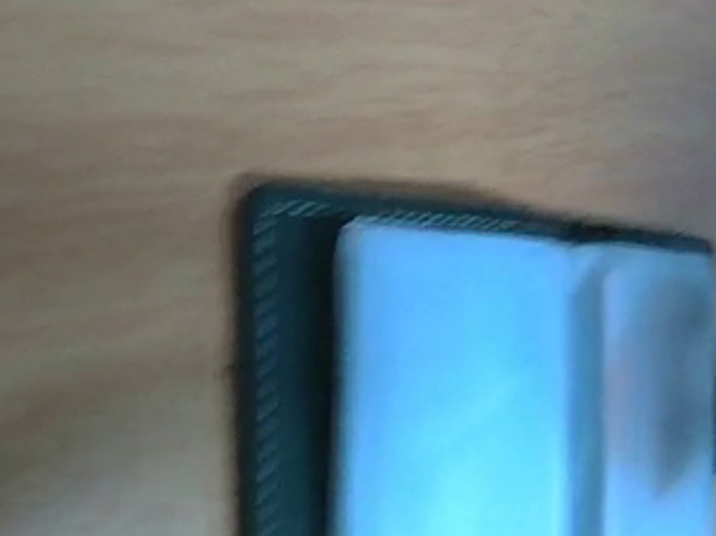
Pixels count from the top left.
<question>Depth order question: does the spot at (468, 461) come after the spot at (590, 498) going away from the camera? True or false?</question>
<answer>false</answer>
<question>Is the camera closer to the spot at (169, 169) than to the spot at (696, 134)? True or false?</question>
<answer>true</answer>
<question>i need the depth for the spot at (97, 51)</question>
<answer>around 11.5 centimeters</answer>
<question>How far is it from the spot at (468, 461) over to the spot at (169, 169)?</question>
<answer>around 7.1 centimeters</answer>
<question>Check if the spot at (134, 180) is closer to camera than the spot at (701, 54). True or false?</question>
<answer>true</answer>
<question>Could you tell me how far apart the spot at (590, 498) and the spot at (134, 180) really are?</question>
<answer>around 11.0 centimeters</answer>
<question>what is distance between the spot at (701, 54) and the spot at (97, 51)</question>
<answer>around 17.9 centimeters</answer>
